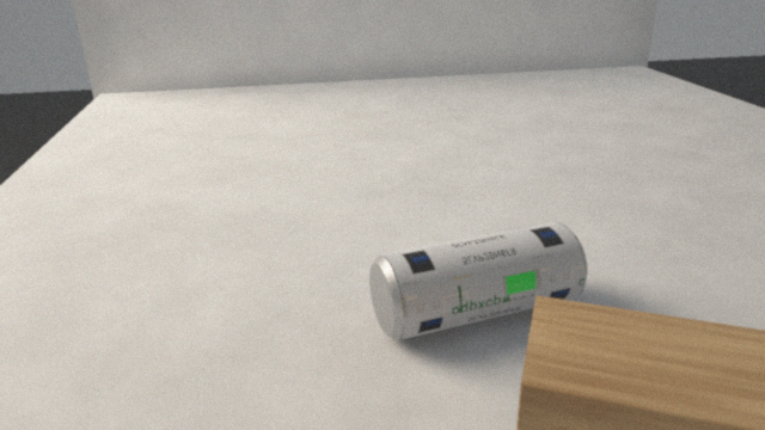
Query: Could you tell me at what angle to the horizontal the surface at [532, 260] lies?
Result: around 48 deg
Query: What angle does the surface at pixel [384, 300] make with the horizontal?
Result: around 90 deg
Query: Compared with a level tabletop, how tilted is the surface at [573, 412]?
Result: around 90 deg
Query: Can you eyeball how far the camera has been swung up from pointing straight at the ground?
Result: around 65 deg
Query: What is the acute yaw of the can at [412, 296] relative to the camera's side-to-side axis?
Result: around 20 deg
